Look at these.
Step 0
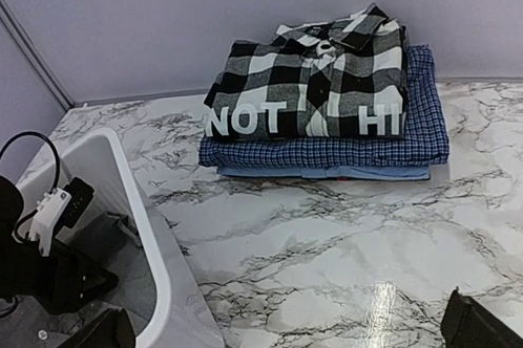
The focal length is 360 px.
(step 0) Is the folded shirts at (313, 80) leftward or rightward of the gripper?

right

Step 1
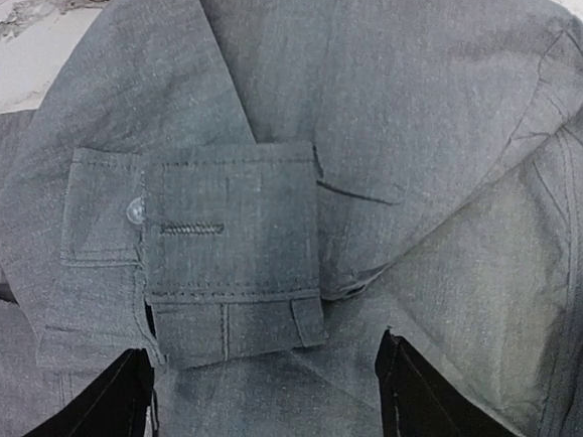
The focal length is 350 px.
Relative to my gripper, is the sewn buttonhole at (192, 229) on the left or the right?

left

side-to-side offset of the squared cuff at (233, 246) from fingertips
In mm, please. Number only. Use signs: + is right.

-8

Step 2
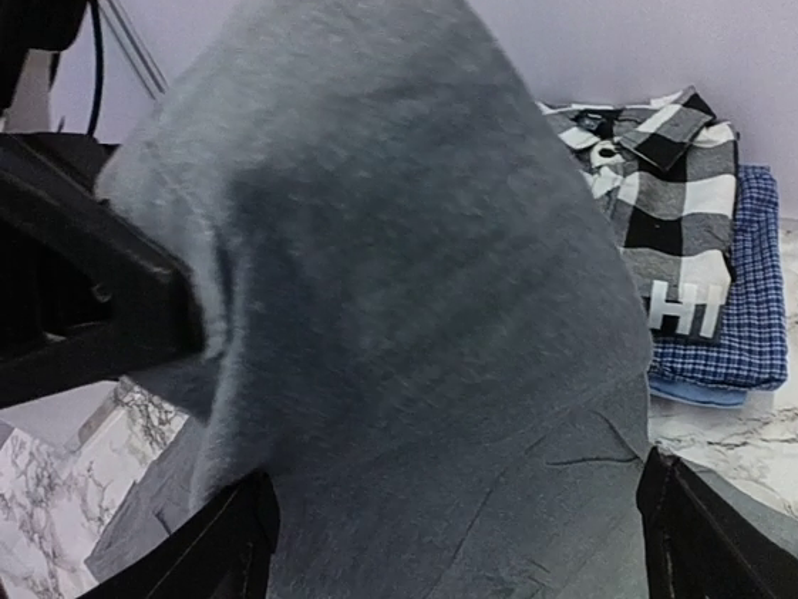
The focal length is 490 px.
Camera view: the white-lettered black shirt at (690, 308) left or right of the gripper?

right

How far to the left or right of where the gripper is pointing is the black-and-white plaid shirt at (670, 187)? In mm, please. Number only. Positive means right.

162

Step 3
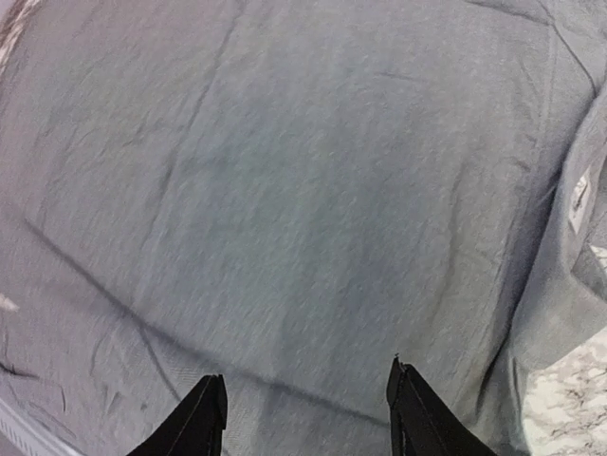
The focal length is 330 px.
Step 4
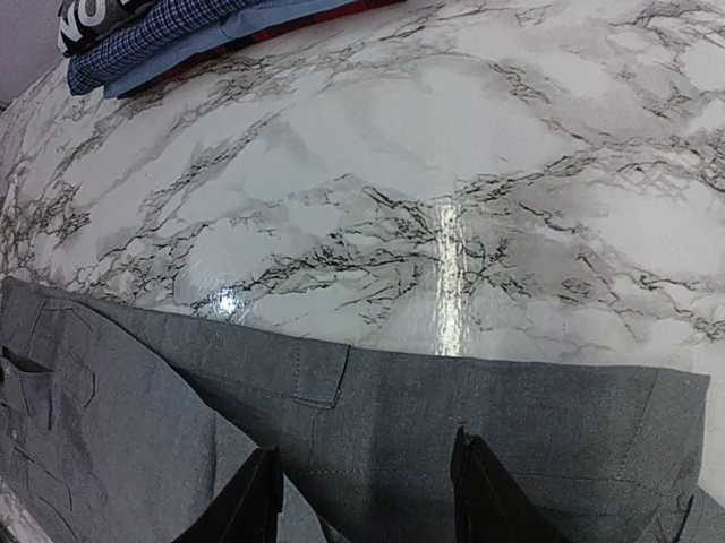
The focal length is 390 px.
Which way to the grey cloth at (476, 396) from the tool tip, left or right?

right

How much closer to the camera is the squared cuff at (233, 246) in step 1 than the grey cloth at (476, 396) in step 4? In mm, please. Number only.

40

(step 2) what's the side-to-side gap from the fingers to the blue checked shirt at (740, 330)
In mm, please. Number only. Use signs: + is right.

190

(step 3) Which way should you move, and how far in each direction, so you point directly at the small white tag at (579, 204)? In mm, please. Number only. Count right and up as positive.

[162, 38]

